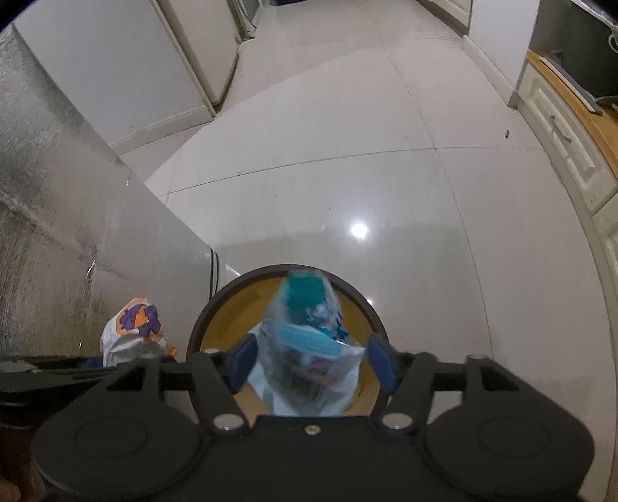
the wrapper at (133, 328) depth (from camera) (centimeters) ... 16.1
the spot at pixel (544, 346) z distance from camera (centimeters) ... 48.1
the white fridge at (135, 70) distance to camera (centimeters) ... 62.1
the spot at pixel (219, 86) range from camera (centimeters) ... 88.4
the spot at pixel (267, 61) minus the spot at pixel (508, 238) depth (centimeters) ... 42.6
front-most of the blue plastic packet at (305, 348), the spot at pixel (111, 121) ... blue plastic packet at (305, 348)
the blue plastic packet at (305, 348) / the wrapper at (133, 328) distance (centimeters) ... 12.4
